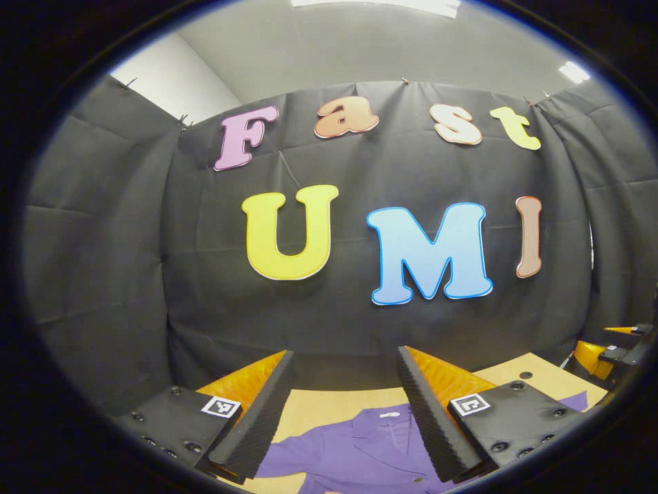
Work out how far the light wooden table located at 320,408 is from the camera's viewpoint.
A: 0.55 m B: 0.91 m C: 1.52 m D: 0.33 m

A

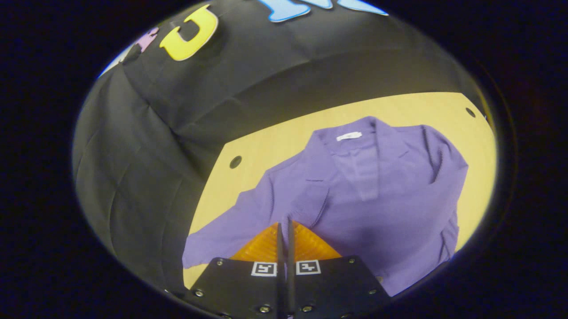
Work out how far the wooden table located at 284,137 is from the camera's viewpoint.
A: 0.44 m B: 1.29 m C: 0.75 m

A

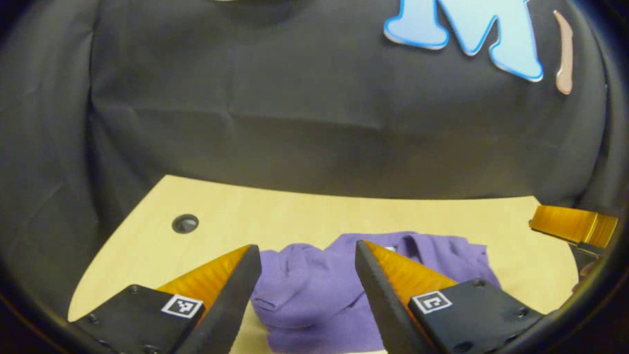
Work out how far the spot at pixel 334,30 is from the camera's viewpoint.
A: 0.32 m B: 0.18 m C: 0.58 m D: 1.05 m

A

